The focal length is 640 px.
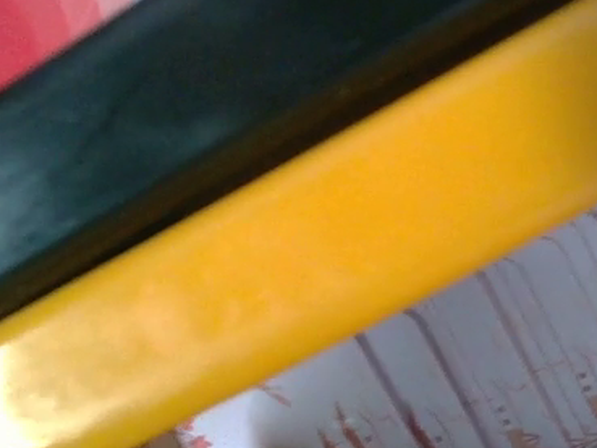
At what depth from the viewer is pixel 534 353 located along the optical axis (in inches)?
3.50

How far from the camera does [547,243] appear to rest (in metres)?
0.088

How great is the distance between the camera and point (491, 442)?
3.57 inches

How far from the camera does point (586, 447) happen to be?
89 mm

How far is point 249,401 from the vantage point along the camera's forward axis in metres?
0.099

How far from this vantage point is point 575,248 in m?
0.088

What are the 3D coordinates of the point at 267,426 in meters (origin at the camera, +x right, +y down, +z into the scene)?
(-0.005, 0.032, 0.099)

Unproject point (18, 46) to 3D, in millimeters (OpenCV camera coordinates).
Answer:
(-44, -28, 108)

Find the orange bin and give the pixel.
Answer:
(338, 246)

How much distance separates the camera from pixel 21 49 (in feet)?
0.355

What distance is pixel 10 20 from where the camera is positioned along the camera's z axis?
0.109 m
